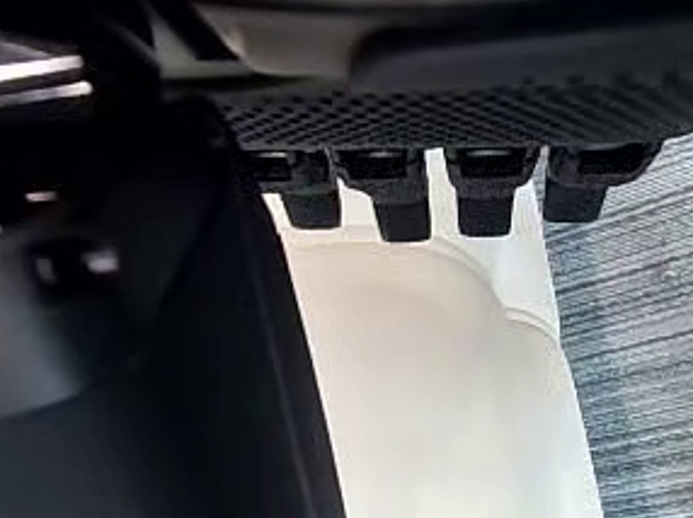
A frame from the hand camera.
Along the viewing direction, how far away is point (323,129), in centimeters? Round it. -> Around 8 centimetres.
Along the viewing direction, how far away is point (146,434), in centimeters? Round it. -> Around 4 centimetres.
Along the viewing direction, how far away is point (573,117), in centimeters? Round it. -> Around 7 centimetres.
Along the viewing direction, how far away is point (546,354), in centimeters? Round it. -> Around 42 centimetres.
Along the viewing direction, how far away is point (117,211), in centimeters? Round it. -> Around 5 centimetres.
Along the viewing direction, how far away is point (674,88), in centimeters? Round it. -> Around 7 centimetres.
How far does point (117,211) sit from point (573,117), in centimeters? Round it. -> Around 5 centimetres.
